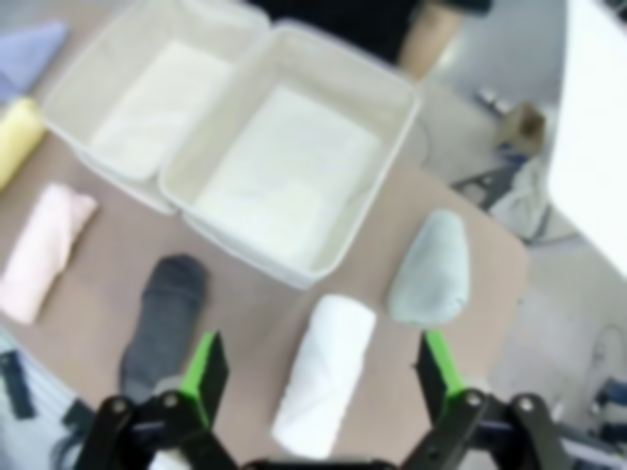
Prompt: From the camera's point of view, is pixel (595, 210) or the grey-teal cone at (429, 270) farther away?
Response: pixel (595, 210)

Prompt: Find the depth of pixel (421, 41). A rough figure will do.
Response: 51 centimeters

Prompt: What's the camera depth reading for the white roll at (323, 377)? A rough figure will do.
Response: 42 centimeters

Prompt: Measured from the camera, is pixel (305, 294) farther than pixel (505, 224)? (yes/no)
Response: no

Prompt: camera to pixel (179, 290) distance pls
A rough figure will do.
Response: 42 centimeters

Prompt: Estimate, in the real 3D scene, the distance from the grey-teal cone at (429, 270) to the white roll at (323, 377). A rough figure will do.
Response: 19 centimeters

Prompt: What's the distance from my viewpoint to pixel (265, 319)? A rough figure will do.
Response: 49 centimeters

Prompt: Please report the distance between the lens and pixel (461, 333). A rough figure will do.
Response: 53 centimeters

